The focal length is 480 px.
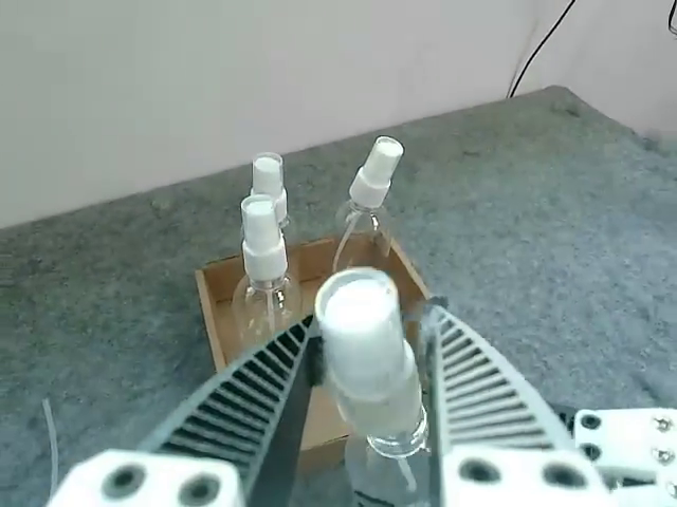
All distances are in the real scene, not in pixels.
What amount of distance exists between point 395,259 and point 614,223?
0.259 metres

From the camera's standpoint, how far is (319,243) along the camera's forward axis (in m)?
0.377

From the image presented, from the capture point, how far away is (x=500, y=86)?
0.660 metres

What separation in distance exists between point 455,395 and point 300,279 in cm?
30.3

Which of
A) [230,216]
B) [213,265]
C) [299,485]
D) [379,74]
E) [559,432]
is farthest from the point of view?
[379,74]

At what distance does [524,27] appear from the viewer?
61.7 cm

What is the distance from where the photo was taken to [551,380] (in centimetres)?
34.5

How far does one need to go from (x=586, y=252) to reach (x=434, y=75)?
0.282m

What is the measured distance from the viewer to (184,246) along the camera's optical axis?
0.421m

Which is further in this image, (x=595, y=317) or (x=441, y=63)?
(x=441, y=63)

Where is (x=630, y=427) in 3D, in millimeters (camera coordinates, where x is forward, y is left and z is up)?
(139, -85, -51)

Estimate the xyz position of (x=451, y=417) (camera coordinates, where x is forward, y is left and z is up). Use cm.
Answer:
(8.9, -2.1, -3.1)

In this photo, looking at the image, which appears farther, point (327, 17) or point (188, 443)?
point (327, 17)

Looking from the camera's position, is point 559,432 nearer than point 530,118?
Yes

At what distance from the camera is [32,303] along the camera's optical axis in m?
0.368

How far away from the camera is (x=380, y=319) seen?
107mm

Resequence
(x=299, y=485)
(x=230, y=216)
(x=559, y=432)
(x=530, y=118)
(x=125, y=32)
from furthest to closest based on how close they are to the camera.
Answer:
(x=530, y=118) → (x=230, y=216) → (x=125, y=32) → (x=299, y=485) → (x=559, y=432)

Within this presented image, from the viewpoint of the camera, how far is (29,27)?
353 mm

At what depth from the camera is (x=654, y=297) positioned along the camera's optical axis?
1.347 feet

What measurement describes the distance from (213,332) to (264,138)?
10.57 inches

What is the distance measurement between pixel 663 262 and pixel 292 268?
344 millimetres

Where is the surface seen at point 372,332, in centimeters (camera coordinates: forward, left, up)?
(10.7, -0.8, -1.8)

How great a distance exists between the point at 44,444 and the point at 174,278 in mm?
147
